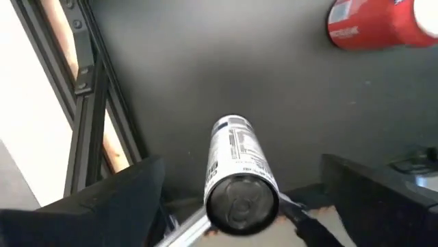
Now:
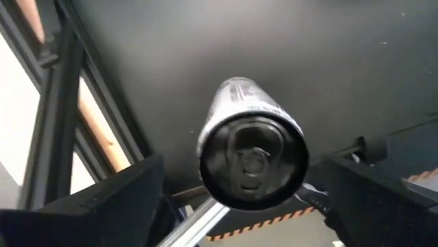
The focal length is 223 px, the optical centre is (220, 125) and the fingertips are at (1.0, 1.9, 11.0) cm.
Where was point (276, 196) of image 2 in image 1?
[255, 227]
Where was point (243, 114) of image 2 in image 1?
[239, 174]
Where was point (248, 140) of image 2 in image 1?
[240, 190]
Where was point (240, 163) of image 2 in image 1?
[233, 204]
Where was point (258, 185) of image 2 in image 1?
[244, 219]
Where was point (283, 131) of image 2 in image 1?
[264, 186]
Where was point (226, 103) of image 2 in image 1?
[227, 157]
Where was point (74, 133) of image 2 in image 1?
[101, 155]
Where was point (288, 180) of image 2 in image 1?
[265, 217]
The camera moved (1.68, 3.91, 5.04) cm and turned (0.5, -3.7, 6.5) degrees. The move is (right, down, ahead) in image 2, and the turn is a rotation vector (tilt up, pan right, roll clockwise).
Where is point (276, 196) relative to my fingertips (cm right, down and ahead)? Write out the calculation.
Match in image 1: (255, 227)
Lens distortion: small
With the camera's turn undone = (255, 227) rotated by (-0.5, 3.7, -6.5) degrees = (282, 225)
Parallax in y = 225 − 196 = 29 px
Pixels from centre = 225 − 125 = 100 px
Depth = (focal length × move down − pixels from centre × move ahead) / parallax = (223 × 3.91 − 100 × 5.04) / 29 = (871.93 − 504) / 29 = 367.93 / 29 = 12.7 cm
Right of the camera = (x − centre x) × depth / focal length = (276 − 220) × 12.7 / 223 = 3.2 cm
Down from the camera = (y − centre y) × depth / focal length = (196 − 125) × 12.7 / 223 = 4.0 cm
Offset = (right, down, depth) − fingertips = (3.2, 4.0, 12.7) − (1.0, 1.9, 11.0) = (2.2, 2.1, 1.7) cm
Would closing now pinch that exact spot? no
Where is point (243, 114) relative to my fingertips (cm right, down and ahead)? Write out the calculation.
Match in image 1: (239, 174)
Lens distortion: small
With the camera's turn undone = (239, 174) rotated by (-0.5, 3.7, -6.5) degrees = (259, 173)
Parallax in y = 173 − 114 = 59 px
Pixels from centre = 173 − 125 = 48 px
Depth = (focal length × move down − pixels from centre × move ahead) / parallax = (223 × 3.91 − 48 × 5.04) / 59 = (871.93 − 241.92) / 59 = 630.01 / 59 = 10.7 cm
Right of the camera = (x − centre x) × depth / focal length = (243 − 220) × 10.7 / 223 = 1.1 cm
Down from the camera = (y − centre y) × depth / focal length = (114 − 125) × 10.7 / 223 = -0.5 cm
Offset = (right, down, depth) − fingertips = (1.1, -0.5, 10.7) − (1.0, 1.9, 11.0) = (0.1, -2.4, -0.3) cm
Would closing now pinch that exact spot? no
